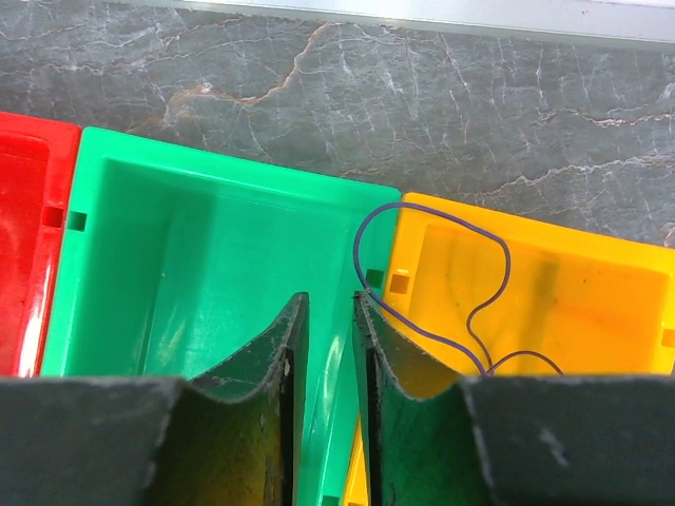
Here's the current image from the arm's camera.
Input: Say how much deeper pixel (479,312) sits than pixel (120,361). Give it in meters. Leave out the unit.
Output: 0.039
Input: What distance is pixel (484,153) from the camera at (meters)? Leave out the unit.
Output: 0.236
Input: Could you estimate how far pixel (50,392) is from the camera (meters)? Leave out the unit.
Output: 0.034
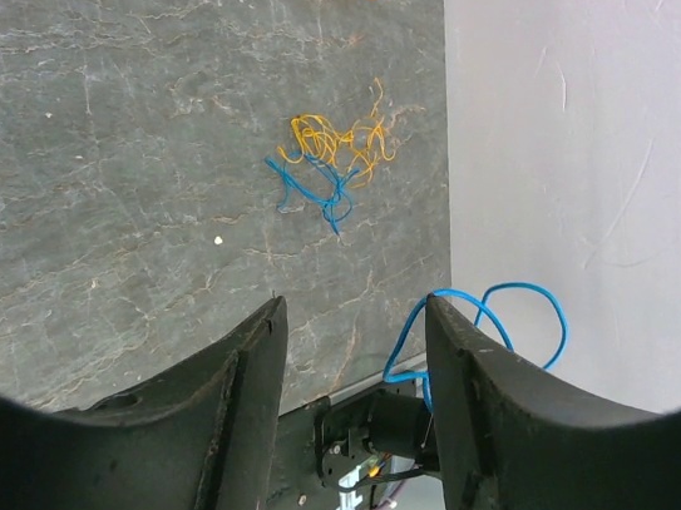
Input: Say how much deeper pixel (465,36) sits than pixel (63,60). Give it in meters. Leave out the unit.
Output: 0.496
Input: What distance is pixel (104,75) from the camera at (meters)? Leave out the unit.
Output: 0.297
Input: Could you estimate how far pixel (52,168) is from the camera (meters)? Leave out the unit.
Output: 0.272
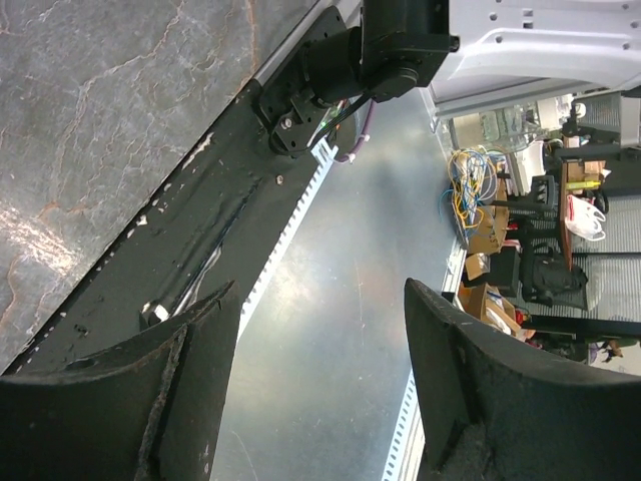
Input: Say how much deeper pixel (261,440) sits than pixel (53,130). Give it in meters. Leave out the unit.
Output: 0.123
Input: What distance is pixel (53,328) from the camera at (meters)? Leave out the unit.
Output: 0.221
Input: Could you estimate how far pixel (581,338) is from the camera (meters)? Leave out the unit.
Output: 3.927
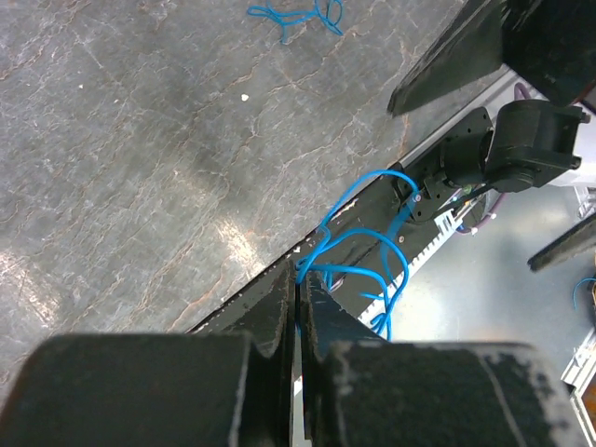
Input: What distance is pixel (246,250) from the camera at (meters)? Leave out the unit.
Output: 0.356
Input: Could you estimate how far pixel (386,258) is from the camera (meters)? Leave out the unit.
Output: 0.434
